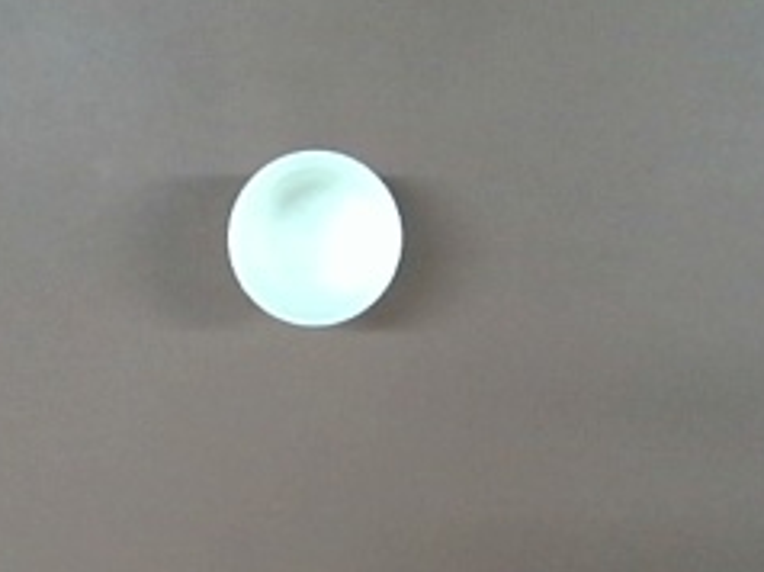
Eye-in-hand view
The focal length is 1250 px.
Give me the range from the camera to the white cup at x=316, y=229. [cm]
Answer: 57
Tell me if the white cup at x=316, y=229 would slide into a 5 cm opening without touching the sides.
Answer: No
